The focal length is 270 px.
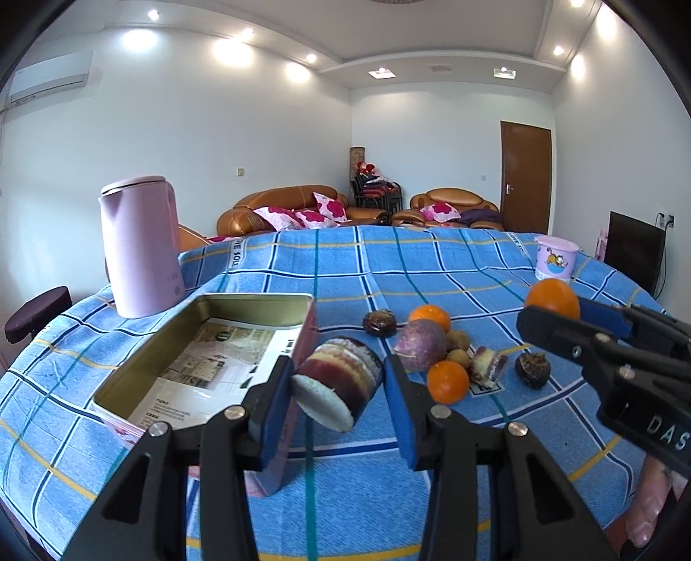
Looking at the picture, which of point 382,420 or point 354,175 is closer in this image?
point 382,420

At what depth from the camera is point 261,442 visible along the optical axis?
0.224 ft

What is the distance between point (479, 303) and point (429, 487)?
0.936ft

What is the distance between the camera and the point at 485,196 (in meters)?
3.489

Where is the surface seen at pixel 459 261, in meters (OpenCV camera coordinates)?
(0.236, -0.066, 0.474)

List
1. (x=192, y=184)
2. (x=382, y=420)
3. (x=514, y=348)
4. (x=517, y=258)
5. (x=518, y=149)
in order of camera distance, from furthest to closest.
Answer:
1. (x=518, y=149)
2. (x=192, y=184)
3. (x=517, y=258)
4. (x=514, y=348)
5. (x=382, y=420)

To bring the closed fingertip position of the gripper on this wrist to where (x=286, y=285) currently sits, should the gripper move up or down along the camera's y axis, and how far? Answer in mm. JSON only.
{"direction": "up", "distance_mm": 51}

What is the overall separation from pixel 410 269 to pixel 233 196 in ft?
8.447

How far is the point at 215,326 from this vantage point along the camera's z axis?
11.83 inches

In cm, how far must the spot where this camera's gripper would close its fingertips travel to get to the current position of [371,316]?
16.1

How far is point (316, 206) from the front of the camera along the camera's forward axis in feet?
10.222

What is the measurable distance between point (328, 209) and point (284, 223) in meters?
0.948

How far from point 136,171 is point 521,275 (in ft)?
8.228

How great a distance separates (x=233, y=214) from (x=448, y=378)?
8.359ft

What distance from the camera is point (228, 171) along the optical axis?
92.45 inches

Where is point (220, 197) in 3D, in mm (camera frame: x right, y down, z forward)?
(-1188, -987, 2356)

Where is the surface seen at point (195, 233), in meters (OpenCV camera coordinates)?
(-0.680, -0.295, 1.106)

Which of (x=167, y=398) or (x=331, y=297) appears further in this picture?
(x=331, y=297)

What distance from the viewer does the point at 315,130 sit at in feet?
10.880

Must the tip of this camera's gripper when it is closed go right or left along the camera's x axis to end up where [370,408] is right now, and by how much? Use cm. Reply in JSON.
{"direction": "right", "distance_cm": 2.5}

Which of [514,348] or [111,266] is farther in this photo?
[111,266]

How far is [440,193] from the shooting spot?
11.640 ft

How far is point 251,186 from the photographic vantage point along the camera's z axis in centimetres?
266.3

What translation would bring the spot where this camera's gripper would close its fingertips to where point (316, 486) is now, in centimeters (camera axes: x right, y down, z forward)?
(-1.3, 8.4, 0.1)

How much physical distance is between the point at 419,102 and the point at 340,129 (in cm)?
145.5

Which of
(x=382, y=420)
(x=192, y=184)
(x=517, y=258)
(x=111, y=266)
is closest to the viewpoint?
(x=382, y=420)

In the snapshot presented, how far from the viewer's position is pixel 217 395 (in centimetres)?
20.2
